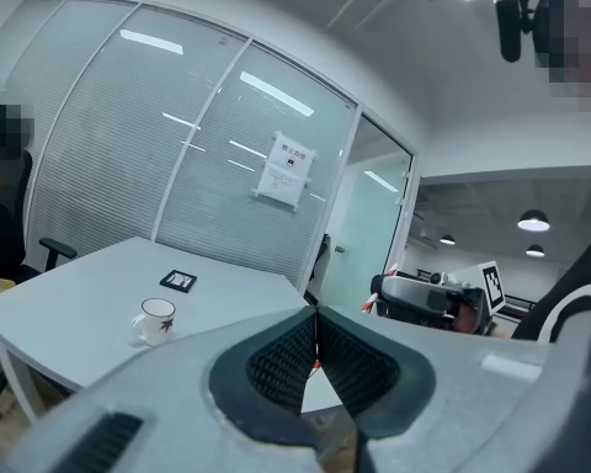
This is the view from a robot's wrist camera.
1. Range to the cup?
approx. 0.340 meters
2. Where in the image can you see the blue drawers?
no blue drawers in view
